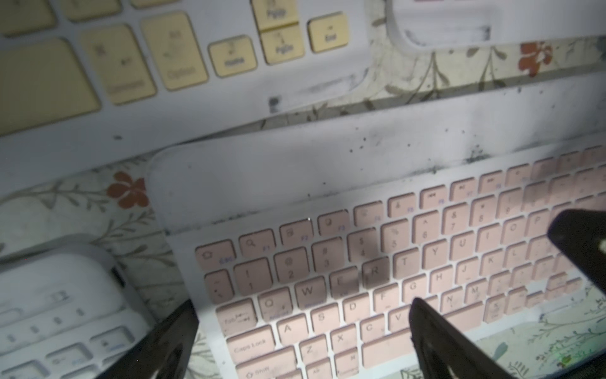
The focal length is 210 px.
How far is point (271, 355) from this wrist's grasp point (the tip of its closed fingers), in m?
0.034

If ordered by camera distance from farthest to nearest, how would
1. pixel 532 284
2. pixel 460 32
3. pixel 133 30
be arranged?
pixel 532 284
pixel 460 32
pixel 133 30

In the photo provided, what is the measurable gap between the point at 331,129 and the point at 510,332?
0.200 meters

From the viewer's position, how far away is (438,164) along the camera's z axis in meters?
0.096

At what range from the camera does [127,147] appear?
70 mm

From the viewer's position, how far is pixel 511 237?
11.8cm

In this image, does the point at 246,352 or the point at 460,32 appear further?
the point at 246,352

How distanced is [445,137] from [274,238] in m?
0.085

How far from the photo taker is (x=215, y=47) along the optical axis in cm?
6.7

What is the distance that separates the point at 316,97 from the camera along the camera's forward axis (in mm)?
77

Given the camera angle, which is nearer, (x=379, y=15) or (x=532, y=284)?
(x=379, y=15)

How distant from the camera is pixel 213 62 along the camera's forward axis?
68 millimetres

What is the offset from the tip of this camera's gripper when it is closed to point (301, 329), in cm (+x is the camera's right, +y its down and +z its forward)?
(0.0, 1.5, 1.1)

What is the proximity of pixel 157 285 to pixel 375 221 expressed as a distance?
0.099 m

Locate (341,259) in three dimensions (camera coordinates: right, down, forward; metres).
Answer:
(0.018, 0.031, 0.099)

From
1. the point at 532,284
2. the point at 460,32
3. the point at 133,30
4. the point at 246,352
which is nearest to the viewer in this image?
the point at 133,30

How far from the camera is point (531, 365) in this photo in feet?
0.580

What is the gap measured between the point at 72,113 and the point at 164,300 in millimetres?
74

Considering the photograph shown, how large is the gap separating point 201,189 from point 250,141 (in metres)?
0.025

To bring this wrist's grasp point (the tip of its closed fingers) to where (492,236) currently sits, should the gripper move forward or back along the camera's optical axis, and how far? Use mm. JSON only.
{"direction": "forward", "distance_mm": 19}

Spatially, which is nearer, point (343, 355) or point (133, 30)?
point (133, 30)

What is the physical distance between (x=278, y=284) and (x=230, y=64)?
84 millimetres

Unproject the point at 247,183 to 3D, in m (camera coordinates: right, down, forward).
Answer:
(-0.021, -0.002, 0.082)

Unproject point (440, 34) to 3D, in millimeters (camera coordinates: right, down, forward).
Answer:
(52, -55, 81)

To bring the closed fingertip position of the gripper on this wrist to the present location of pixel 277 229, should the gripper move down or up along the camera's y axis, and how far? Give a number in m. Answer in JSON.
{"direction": "up", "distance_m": 0.035}

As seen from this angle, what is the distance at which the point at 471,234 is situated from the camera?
111mm

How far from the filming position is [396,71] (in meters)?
0.085
